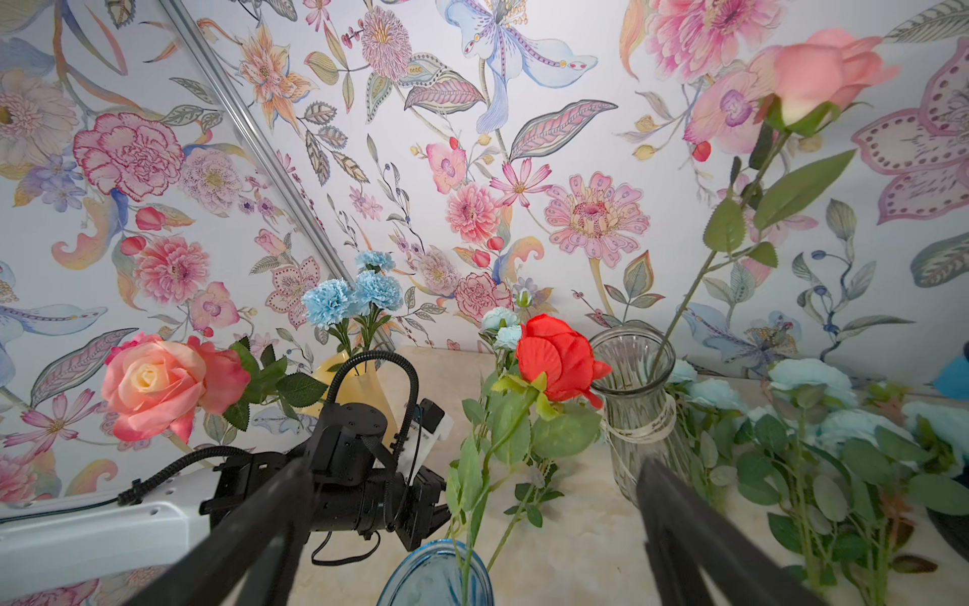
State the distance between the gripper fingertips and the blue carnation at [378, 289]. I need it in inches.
15.6 in

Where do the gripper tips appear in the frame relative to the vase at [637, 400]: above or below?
below

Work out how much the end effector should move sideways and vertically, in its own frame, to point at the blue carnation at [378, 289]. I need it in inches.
left by 5.3 in and down by 4.6 in

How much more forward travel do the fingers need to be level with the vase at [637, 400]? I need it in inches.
7.8 in

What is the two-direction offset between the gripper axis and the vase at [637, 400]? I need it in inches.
right by 6.5 in and down by 6.2 in

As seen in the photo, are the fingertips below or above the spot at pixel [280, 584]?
above

